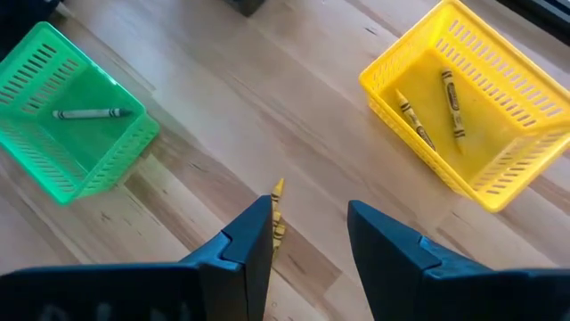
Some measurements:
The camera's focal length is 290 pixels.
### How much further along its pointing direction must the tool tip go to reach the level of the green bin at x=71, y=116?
21.8 centimeters

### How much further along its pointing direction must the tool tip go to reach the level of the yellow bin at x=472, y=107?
18.9 centimeters

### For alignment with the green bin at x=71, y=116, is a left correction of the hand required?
Yep

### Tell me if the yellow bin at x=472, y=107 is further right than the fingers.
Yep

